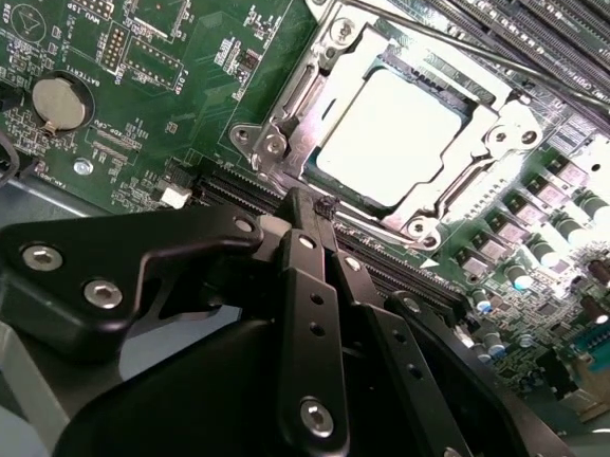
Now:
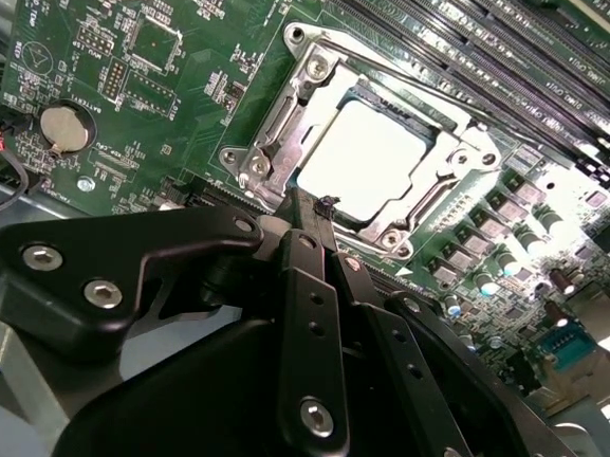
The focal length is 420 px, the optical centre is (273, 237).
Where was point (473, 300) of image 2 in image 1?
[503, 295]
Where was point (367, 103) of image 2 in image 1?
[397, 72]
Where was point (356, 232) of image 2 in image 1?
[380, 219]
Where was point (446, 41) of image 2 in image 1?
[488, 1]
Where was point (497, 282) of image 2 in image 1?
[530, 275]
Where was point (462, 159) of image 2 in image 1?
[500, 136]
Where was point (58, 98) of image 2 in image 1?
[52, 70]
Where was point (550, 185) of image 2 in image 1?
[595, 167]
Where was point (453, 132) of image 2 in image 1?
[491, 106]
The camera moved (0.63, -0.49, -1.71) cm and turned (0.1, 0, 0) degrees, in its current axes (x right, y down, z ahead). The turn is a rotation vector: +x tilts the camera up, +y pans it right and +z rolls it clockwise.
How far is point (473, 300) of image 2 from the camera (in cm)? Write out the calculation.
Same point in image 1: (503, 295)
Lens distortion: small
Corrected for the turn = (503, 295) rotated by (-0.1, 0, 0) degrees = (503, 296)
Disparity in x = 503 − 473 = 30 px
Pixels from centre = 503 − 273 = 230 px
Depth = (focal length × move right − pixels from centre × move ahead) / disparity = (420 × 0.63 − 230 × (-1.71)) / 30 = (264.6 − (-393.3)) / 30 = 657.9 / 30 = 21.9 cm
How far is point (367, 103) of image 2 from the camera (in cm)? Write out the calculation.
Same point in image 1: (397, 72)
Lens distortion: small
Corrected for the turn = (397, 72) rotated by (-0.1, 0, 0) degrees = (397, 73)
Disparity in x = 397 − 367 = 30 px
Pixels from centre = 397 − 273 = 124 px
Depth = (focal length × move right − pixels from centre × move ahead) / disparity = (420 × 0.63 − 124 × (-1.71)) / 30 = (264.6 − (-212.04)) / 30 = 476.64 / 30 = 15.9 cm
